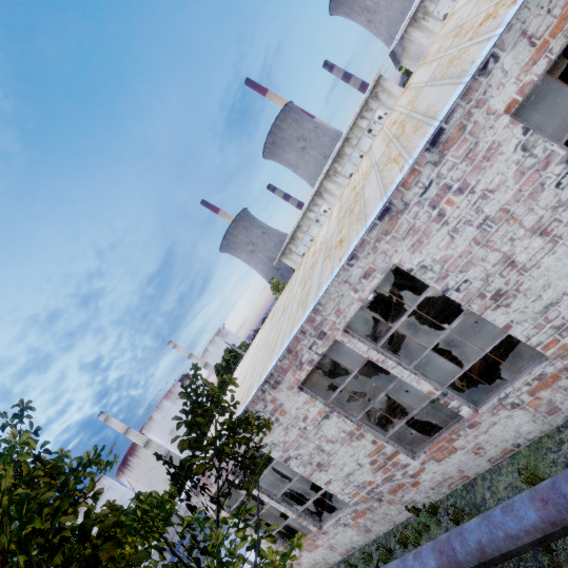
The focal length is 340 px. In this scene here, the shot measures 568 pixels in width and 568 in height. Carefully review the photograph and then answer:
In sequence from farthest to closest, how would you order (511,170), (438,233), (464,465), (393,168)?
(464,465)
(393,168)
(438,233)
(511,170)

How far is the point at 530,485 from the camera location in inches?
230

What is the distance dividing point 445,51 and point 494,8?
203 cm

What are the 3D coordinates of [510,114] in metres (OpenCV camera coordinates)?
(3.09, -2.31, 4.56)

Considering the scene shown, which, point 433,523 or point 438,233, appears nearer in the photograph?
point 438,233

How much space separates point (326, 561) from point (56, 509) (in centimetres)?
1059

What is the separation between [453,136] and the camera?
4751mm

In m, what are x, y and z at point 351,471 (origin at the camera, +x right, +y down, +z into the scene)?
(1.69, 4.67, 8.38)

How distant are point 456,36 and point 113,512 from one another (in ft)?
37.1

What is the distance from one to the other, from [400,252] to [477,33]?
3379 mm

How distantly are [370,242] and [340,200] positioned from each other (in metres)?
5.17

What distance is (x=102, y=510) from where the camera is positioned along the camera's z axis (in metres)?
5.02

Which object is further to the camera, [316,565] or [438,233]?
[316,565]

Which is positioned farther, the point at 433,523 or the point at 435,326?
the point at 435,326

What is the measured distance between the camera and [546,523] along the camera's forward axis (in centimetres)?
435

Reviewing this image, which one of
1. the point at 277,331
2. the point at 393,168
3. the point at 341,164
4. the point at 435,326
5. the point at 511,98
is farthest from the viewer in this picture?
the point at 341,164

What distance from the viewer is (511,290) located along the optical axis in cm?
543

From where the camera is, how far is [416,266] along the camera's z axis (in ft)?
18.7

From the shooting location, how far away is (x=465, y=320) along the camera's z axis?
1106cm

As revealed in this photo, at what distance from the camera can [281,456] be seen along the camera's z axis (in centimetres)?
891

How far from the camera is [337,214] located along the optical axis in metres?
9.65

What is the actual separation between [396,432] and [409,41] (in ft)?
83.5

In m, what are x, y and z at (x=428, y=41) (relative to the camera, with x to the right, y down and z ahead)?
(9.36, -15.66, 21.67)
